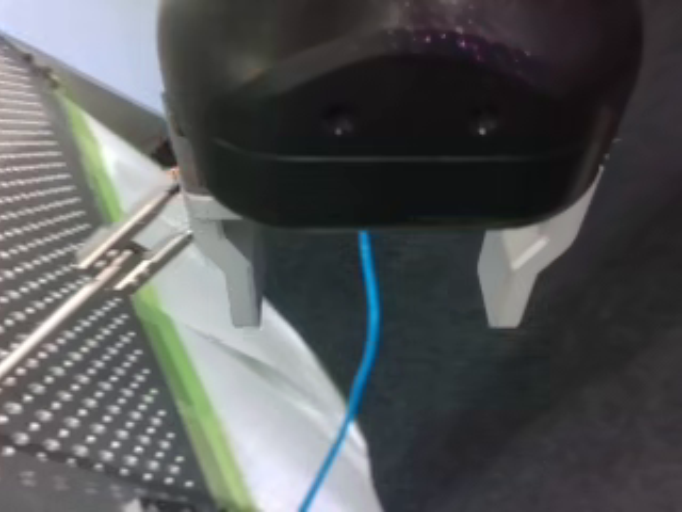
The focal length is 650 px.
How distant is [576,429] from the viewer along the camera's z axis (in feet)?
2.24

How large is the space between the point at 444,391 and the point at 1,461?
58.3cm

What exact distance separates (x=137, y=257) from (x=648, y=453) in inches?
22.44

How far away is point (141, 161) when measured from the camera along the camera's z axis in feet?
3.04

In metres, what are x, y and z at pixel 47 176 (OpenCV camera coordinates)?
(-0.273, -0.075, 0.603)

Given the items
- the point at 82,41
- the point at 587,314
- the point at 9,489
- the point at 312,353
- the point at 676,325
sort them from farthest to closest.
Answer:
the point at 312,353
the point at 82,41
the point at 587,314
the point at 676,325
the point at 9,489

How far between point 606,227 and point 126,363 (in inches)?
22.39

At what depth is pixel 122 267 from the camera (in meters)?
0.28

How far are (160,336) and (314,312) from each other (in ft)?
1.43

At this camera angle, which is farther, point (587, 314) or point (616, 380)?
point (587, 314)

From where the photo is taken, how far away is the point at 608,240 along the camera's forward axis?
0.76 metres

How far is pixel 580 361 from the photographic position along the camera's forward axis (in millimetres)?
710

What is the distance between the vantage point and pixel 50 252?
501 millimetres

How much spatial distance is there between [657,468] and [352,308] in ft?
1.49

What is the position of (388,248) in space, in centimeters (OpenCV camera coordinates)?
(7.1, -1.1, 95.9)

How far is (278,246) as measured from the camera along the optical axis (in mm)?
995

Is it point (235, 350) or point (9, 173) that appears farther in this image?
point (235, 350)

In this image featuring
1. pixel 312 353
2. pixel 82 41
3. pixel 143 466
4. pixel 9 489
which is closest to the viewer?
pixel 9 489

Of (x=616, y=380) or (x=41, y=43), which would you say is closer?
(x=616, y=380)

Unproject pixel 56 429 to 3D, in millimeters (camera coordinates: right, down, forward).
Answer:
(-159, 97, 358)

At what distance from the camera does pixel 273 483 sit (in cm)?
53.3

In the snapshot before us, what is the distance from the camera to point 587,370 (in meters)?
0.70

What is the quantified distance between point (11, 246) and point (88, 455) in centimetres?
17.8
